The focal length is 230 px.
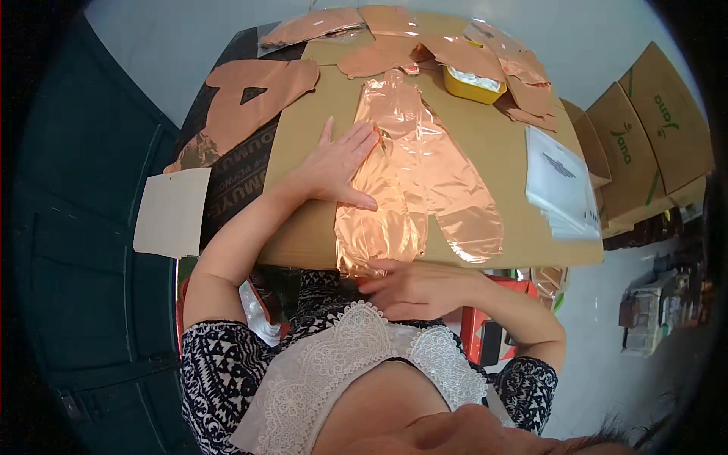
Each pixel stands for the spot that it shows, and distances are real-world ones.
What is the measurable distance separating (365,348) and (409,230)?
0.622ft

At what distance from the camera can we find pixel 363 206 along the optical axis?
0.358 metres

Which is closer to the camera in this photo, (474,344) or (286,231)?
(286,231)

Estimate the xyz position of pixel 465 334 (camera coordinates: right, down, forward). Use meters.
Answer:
(0.323, 0.359, 0.665)

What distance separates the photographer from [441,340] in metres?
0.265

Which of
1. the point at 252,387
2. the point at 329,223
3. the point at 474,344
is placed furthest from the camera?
the point at 474,344

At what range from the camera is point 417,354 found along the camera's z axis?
23.6 centimetres

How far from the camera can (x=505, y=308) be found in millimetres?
260

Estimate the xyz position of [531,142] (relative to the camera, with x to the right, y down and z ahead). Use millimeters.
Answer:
(356, -182, 391)

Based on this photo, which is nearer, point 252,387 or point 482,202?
point 252,387

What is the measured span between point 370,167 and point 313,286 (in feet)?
1.065

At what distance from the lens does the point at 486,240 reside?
352 millimetres

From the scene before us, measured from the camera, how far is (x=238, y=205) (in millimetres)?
379

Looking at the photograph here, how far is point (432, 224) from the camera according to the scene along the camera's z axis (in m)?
0.358

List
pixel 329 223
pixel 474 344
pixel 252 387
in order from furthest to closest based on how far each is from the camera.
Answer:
1. pixel 474 344
2. pixel 329 223
3. pixel 252 387

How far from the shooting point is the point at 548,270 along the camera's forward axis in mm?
916

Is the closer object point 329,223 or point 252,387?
point 252,387

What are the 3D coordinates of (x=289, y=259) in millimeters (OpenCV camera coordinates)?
(-126, 53, 356)

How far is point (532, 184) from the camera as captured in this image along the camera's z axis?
1.219 ft

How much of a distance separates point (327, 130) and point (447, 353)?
15.45 inches

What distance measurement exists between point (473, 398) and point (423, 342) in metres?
0.097

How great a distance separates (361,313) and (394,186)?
20.8cm

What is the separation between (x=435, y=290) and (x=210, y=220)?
16.08 inches
